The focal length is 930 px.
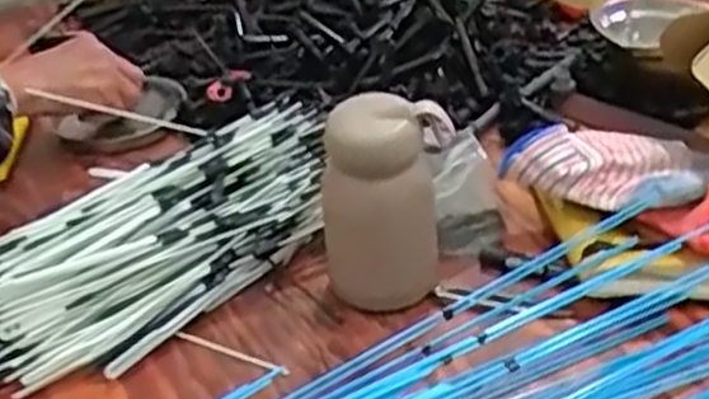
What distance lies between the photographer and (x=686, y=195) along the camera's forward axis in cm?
62.9

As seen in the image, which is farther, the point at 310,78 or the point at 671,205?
the point at 310,78

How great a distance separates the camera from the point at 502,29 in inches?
38.14

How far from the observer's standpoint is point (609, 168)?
2.215ft

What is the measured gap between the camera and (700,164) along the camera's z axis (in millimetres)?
696

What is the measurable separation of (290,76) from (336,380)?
463 millimetres

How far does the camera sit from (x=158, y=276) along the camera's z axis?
2.187 ft

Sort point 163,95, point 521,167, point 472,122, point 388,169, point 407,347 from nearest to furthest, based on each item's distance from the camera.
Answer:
point 407,347 → point 388,169 → point 521,167 → point 472,122 → point 163,95

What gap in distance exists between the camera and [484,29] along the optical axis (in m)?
0.952

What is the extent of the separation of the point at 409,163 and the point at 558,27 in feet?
1.582

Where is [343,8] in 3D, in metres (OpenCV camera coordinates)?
(-0.011, -0.198, 0.961)

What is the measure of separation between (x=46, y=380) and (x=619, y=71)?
0.619 metres

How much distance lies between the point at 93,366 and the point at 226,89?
1.198ft

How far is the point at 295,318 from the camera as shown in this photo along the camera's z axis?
66.6 cm

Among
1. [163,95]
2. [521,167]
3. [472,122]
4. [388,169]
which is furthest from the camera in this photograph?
[163,95]

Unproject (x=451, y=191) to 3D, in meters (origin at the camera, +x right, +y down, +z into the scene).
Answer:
(0.074, -0.006, 0.708)

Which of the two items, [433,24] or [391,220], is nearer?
[391,220]

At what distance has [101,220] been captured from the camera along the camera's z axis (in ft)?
2.264

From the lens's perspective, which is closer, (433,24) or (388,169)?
(388,169)

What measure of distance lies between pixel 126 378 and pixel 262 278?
0.423 feet

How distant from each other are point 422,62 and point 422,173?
10.42 inches

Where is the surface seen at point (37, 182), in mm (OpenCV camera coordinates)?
(-293, -16, 869)

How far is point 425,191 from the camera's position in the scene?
0.642 m
